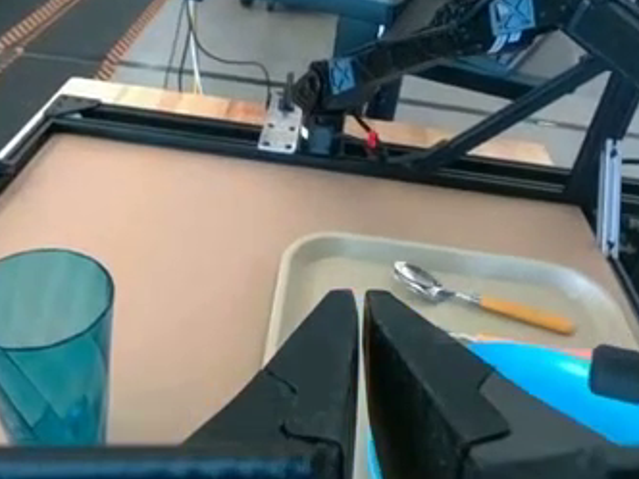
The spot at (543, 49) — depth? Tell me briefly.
Its depth is about 1.237 m.
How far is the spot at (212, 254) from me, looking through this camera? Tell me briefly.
Estimated at 0.708 m.
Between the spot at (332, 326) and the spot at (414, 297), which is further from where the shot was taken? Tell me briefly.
The spot at (414, 297) is further.
